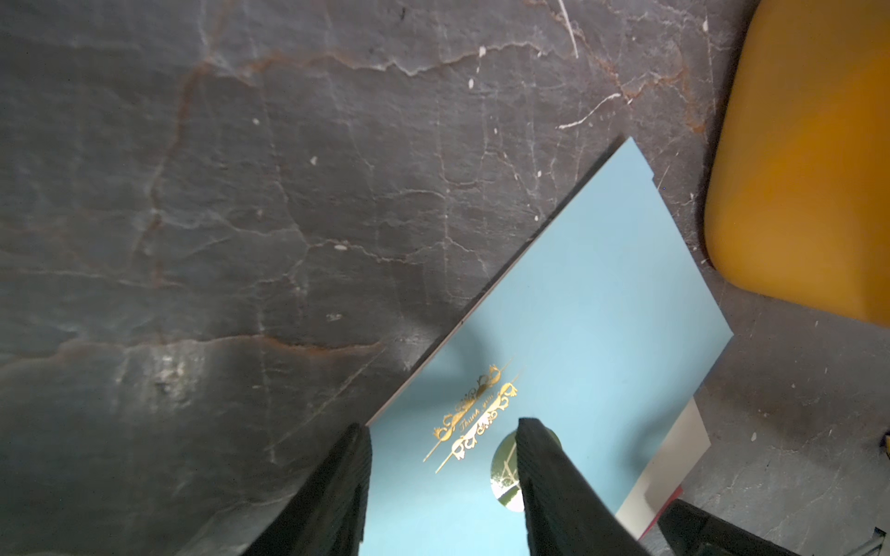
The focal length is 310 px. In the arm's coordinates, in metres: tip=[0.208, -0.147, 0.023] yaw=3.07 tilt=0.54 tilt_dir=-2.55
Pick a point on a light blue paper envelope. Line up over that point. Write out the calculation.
Light blue paper envelope: pixel (600, 321)
Where the gripper would land: (428, 419)
Offset right in the image ≈ 0.079 m
Offset up in the image ≈ 0.022 m
Image right, in the arm's axes = (cos(yaw), sin(yaw)) = (cos(3.07), sin(3.07)) = (-0.997, 0.072)
Image up, in the arm's axes = (-sin(yaw), cos(yaw)) = (-0.072, -0.997)
Move = offset right × image right + offset up × image up = 0.079 × (-0.997, 0.072) + 0.022 × (-0.072, -0.997) = (-0.080, -0.016) m
Goal = tip + move = (0.208, -0.147) + (-0.080, -0.016) = (0.128, -0.163) m
Distance to move = √((-0.080)² + (-0.016)²) = 0.082 m
Lined up to begin with (within 0.02 m)? 0.082 ≥ 0.02, so no
